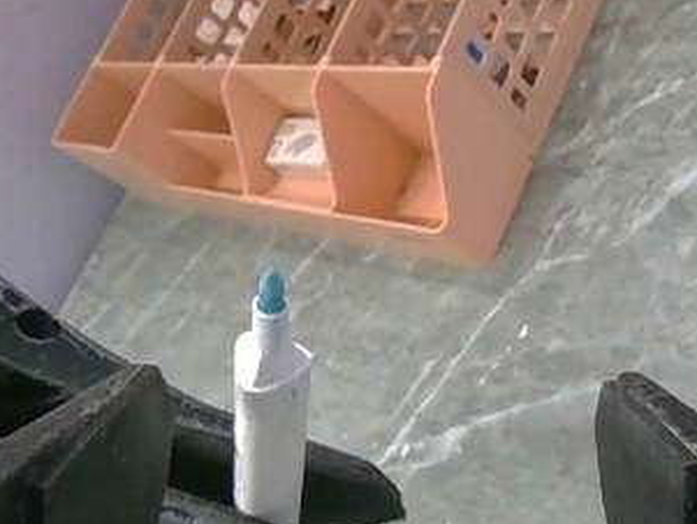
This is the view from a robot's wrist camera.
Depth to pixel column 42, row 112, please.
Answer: 0.751 metres
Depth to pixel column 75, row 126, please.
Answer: 0.691 metres
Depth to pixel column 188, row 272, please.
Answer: 0.681 metres
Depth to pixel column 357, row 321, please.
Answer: 0.556 metres
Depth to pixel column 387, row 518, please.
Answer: 0.196 metres
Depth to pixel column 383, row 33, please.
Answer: 0.553 metres
